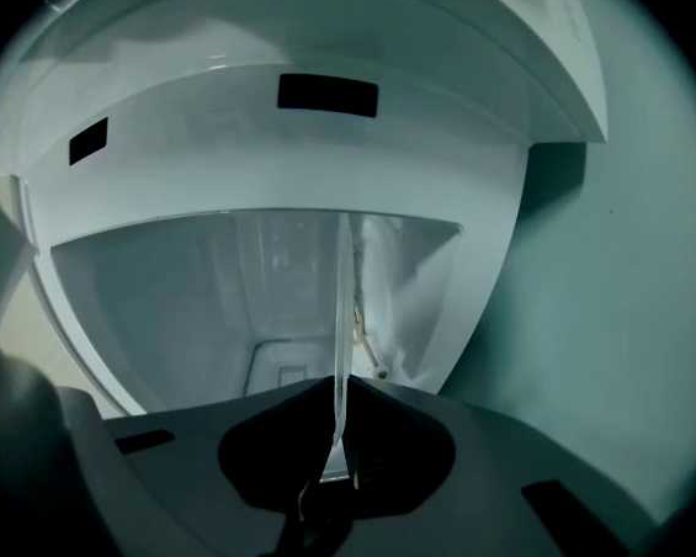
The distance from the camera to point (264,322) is 35.7 centimeters.
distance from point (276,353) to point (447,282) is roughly 36.9 centimeters
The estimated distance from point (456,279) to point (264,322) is 37.2 centimeters.
